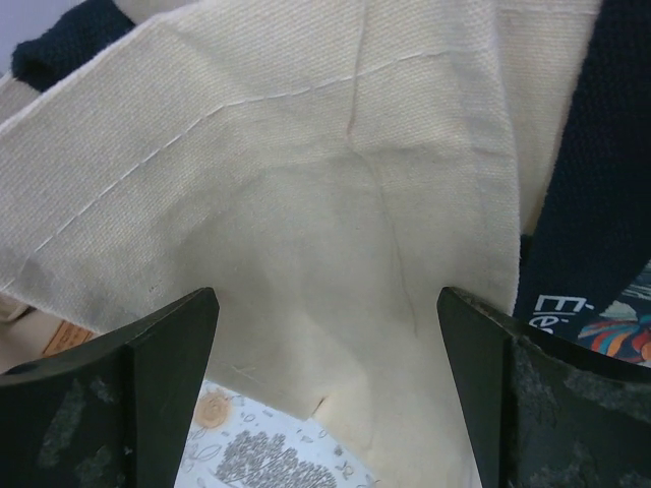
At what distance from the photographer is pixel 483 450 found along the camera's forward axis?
0.109 meters

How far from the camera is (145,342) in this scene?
0.311 feet

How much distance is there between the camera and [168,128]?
0.110m

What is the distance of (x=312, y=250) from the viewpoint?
15.6 cm

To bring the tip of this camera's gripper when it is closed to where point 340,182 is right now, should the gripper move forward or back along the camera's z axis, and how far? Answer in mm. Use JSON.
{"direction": "back", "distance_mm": 19}

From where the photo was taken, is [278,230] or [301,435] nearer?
[278,230]

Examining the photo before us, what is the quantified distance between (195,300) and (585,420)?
0.109 m

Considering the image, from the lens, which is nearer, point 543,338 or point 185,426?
point 543,338

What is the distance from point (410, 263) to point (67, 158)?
11.2cm

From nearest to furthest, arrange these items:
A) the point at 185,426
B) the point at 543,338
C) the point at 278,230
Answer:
the point at 543,338 < the point at 185,426 < the point at 278,230

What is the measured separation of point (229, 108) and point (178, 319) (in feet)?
0.204

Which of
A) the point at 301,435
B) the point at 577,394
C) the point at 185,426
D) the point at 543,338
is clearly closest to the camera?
the point at 577,394

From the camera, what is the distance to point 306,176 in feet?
0.428

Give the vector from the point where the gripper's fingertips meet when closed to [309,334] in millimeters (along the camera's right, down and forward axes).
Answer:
(-8, 23, 47)

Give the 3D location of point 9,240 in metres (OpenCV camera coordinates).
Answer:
(-0.086, -0.002, 0.105)

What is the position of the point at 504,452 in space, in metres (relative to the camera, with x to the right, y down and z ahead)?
(0.042, 0.050, 0.095)

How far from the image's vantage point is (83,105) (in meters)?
0.098

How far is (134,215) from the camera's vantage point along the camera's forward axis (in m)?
0.119

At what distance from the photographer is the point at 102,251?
4.68 inches

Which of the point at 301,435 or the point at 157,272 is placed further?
the point at 301,435

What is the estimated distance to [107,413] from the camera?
3.10 inches

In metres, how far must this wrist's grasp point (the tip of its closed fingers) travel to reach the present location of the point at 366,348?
0.064

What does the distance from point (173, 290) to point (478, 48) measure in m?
0.120

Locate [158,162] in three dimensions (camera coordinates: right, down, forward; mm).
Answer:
(-49, -25, 114)

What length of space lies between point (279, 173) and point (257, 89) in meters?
0.030

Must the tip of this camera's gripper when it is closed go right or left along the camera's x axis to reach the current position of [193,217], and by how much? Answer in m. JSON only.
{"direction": "left", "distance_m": 0.043}

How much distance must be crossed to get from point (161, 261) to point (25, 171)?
46 millimetres
